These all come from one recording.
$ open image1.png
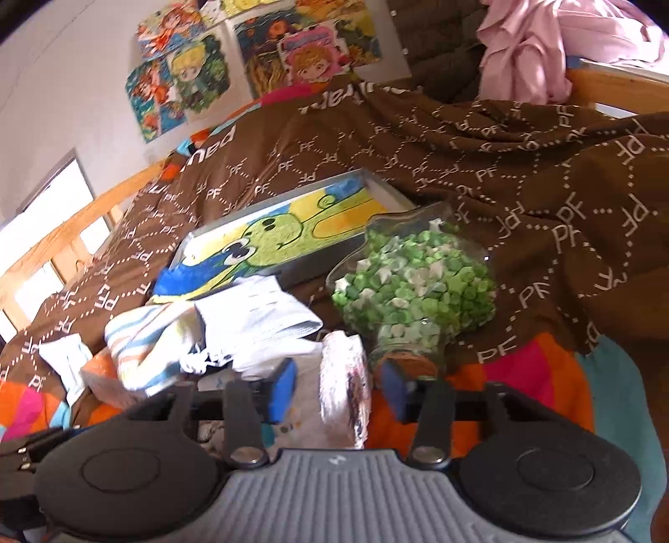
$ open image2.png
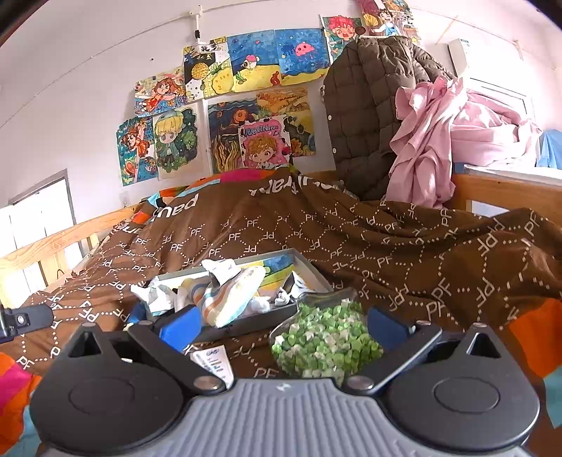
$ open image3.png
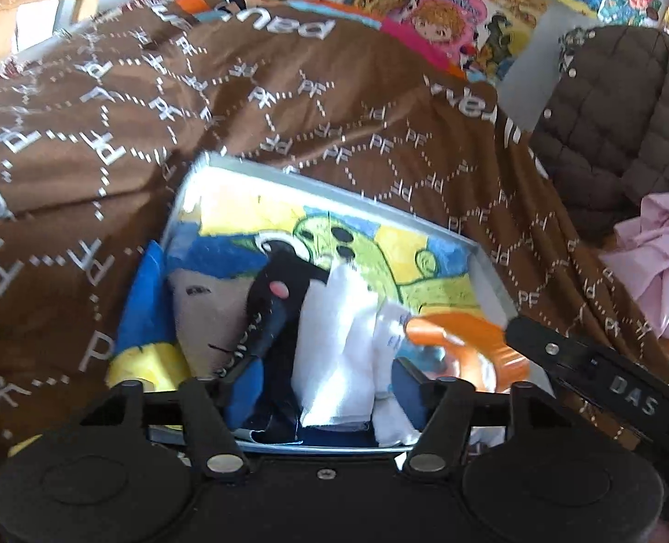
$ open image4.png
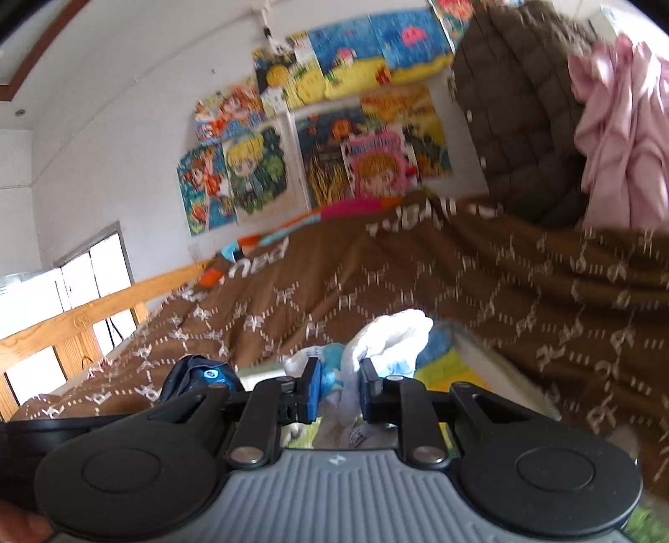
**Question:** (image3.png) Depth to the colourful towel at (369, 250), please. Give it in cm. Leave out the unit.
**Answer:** 35.5

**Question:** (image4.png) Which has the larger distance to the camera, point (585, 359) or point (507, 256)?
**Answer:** point (507, 256)

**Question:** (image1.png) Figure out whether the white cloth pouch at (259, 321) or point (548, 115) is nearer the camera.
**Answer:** white cloth pouch at (259, 321)

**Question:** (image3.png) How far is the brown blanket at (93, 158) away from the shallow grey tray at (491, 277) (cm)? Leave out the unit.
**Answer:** 42.6

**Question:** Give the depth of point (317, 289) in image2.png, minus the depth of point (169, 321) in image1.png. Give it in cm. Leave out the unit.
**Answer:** 22.2

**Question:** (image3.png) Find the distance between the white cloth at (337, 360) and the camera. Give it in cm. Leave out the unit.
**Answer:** 18.6

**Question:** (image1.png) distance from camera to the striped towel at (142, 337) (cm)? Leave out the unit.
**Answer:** 22.9

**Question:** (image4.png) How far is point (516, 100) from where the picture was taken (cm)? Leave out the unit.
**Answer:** 52.9

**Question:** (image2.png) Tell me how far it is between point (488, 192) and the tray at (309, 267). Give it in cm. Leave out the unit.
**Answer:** 41.1

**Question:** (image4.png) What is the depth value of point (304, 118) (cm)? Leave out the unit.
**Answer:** 102.7

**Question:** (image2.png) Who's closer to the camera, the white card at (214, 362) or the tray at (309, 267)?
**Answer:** white card

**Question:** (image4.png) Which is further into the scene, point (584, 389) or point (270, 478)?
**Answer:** point (584, 389)

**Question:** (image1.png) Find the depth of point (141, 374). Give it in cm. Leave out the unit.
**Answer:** 18.4

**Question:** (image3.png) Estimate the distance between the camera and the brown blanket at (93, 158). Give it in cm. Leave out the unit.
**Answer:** 19.5

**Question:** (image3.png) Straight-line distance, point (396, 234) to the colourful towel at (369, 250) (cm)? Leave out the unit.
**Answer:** 5.1

